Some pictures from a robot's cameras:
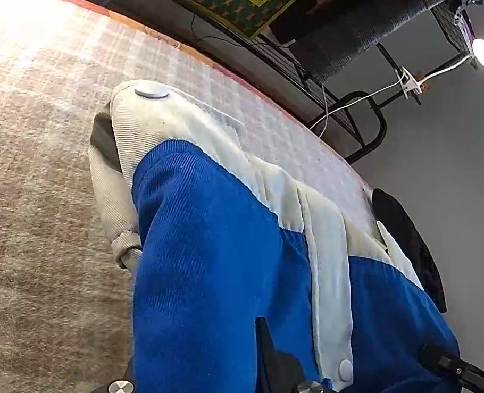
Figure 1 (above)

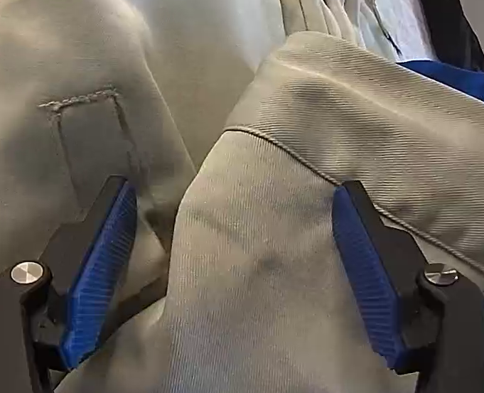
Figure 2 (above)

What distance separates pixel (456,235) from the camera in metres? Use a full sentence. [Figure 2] The depth of pixel (456,235) is 0.11 m.
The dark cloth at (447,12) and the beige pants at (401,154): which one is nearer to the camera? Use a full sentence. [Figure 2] In the depth comparison of the dark cloth at (447,12) and the beige pants at (401,154), the closer one is the beige pants.
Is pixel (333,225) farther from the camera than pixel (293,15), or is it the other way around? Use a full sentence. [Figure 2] Between pixel (293,15) and pixel (333,225), the one that lies farther from the camera is pixel (293,15).
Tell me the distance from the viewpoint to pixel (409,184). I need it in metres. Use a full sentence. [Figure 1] Seen from the camera, pixel (409,184) lies at a depth of 1.49 m.
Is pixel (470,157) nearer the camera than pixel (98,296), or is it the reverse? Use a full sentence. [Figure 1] Looking at pixel (470,157) and pixel (98,296), the camera sits closer to pixel (98,296).
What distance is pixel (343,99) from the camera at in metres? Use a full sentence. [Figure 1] The camera is separated from pixel (343,99) by 1.41 m.
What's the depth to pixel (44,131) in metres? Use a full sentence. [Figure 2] Relative to the camera, pixel (44,131) sits at a depth of 0.10 m.
